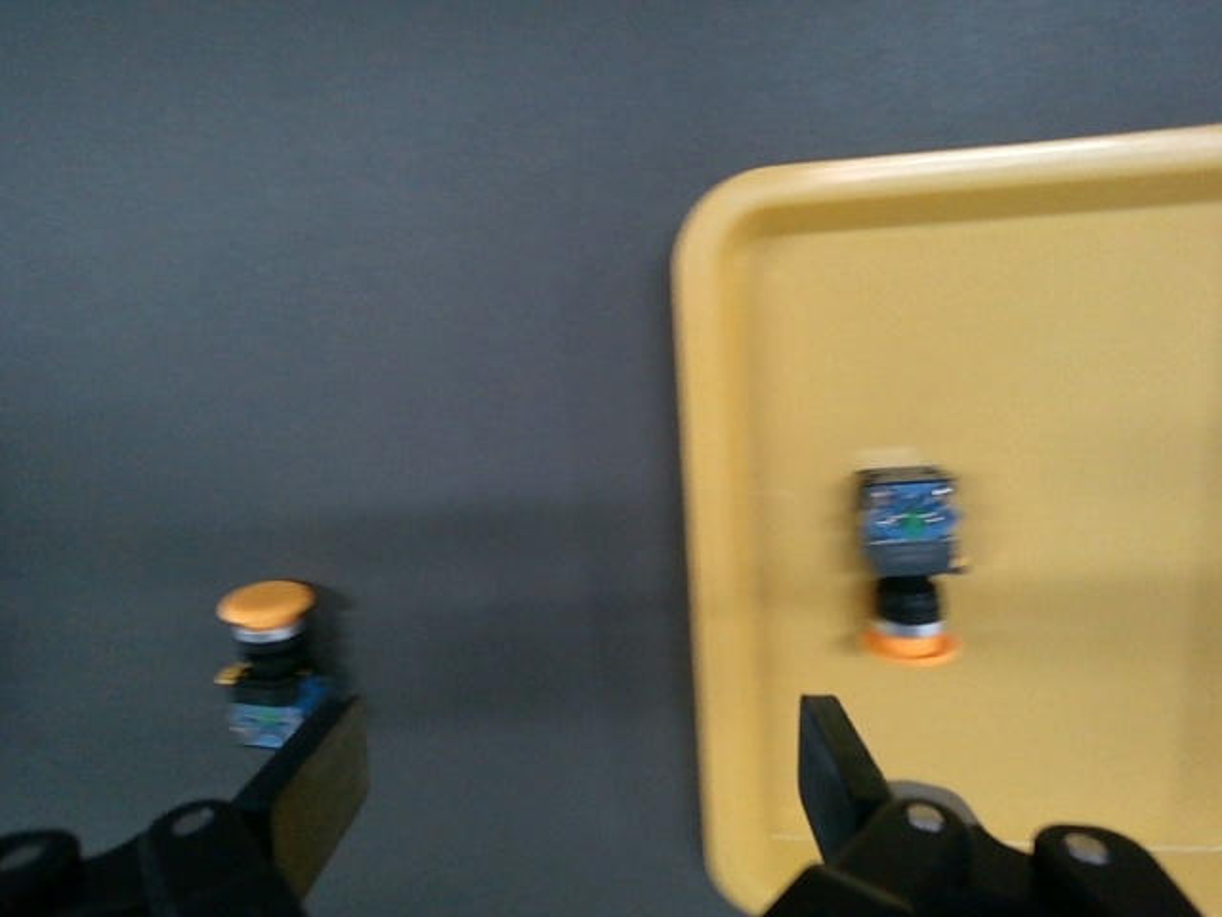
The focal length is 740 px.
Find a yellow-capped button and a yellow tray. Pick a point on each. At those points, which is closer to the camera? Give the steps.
Yellow-capped button: at (260, 606), depth: about 35.1 cm
Yellow tray: at (999, 314), depth: about 29.8 cm
Compare the depths: 29.8 < 35.1
Closer: yellow tray
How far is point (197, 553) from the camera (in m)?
0.38
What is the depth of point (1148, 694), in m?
0.32
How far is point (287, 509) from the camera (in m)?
0.36
